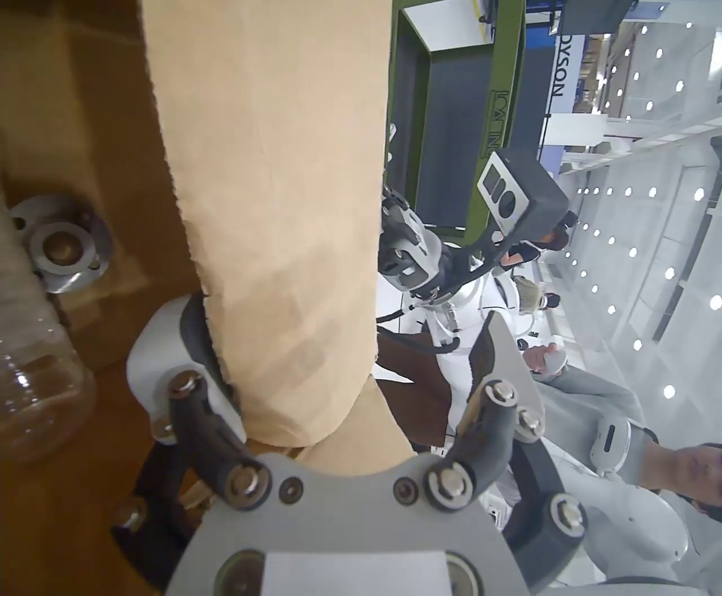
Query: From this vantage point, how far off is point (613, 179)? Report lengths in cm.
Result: Around 446.8 centimeters.
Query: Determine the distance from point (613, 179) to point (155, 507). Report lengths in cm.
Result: Roughly 684.1 centimeters in a straight line.
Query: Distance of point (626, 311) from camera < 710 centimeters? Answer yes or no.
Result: yes
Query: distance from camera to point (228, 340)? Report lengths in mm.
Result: 81 millimeters, roughly.
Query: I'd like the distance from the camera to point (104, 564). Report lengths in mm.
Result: I'd say 89 millimeters.
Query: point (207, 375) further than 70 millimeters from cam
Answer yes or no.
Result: yes
